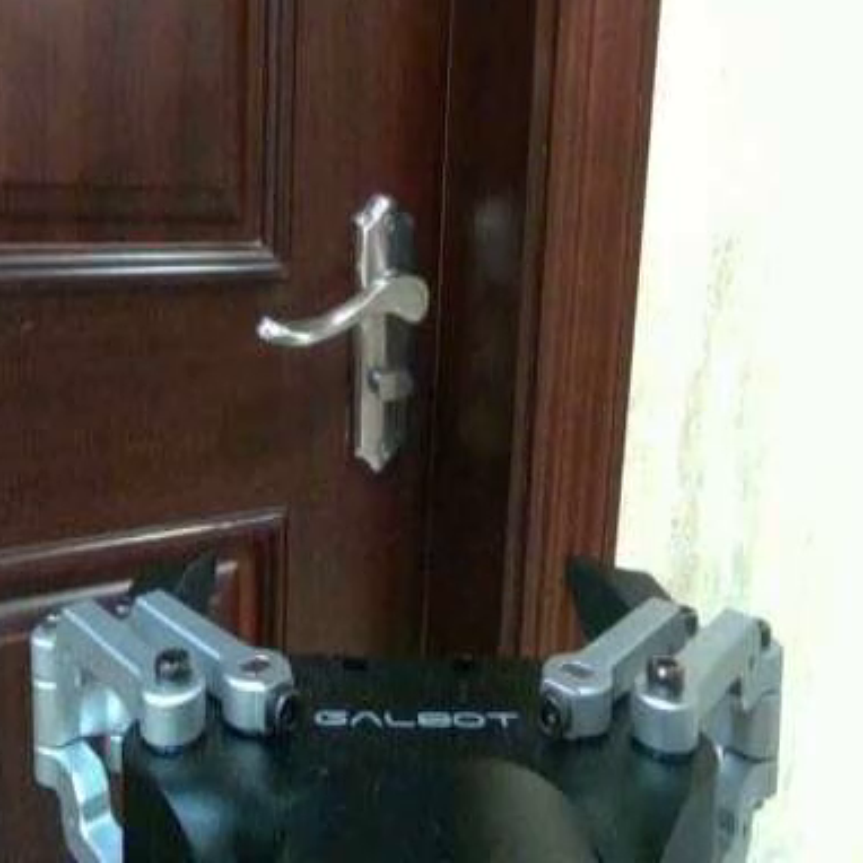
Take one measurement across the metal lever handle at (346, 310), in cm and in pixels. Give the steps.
Physical span ≈ 12.0 cm
Endpoints: (257, 331), (427, 293)
Span in the image = √((427 - 257)² + (331 - 293)²) = 174 px
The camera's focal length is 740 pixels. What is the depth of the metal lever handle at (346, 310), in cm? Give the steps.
Depth = focal length × physical span / span in the image = 740 × 12.0 / 174 = 51.0 cm
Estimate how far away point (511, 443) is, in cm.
50.6
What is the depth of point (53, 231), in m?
0.456
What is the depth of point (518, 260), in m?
0.492
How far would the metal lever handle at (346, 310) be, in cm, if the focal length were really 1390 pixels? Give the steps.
Depth = focal length × physical span / span in the image = 1390 × 12.0 / 174 = 95.9 cm
